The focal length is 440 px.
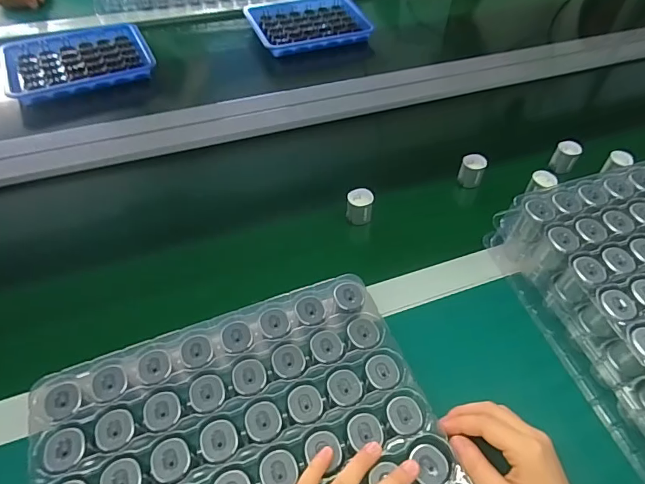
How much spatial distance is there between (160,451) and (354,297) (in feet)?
0.661

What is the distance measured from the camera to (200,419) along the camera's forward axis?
0.360m

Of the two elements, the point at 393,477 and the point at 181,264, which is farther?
the point at 181,264

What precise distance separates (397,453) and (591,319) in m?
0.226

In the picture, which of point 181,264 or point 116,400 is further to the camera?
point 181,264

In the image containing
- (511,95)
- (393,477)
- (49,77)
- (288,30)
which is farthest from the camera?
(511,95)

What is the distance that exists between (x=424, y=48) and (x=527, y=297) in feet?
3.003

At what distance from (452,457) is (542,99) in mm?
1643

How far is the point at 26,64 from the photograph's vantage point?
2.512 feet

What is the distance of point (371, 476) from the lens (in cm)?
33.3

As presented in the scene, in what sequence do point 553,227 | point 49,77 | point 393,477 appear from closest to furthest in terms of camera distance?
1. point 393,477
2. point 553,227
3. point 49,77

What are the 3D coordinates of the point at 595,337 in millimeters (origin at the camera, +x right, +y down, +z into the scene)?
(256, 90, 399)

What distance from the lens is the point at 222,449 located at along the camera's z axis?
1.138 feet

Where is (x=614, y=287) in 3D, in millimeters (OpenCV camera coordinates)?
(271, 43, 396)

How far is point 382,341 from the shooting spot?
40.1cm

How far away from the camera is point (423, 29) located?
1145 mm

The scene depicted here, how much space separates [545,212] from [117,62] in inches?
28.19

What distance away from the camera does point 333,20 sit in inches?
35.46

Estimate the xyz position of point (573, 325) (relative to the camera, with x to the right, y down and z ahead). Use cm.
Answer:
(24.3, 8.0, 41.4)

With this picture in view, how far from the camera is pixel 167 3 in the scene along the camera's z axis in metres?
0.940

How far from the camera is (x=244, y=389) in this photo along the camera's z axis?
1.236 ft

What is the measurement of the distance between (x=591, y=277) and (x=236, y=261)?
0.403m

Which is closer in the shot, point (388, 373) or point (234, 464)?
point (234, 464)
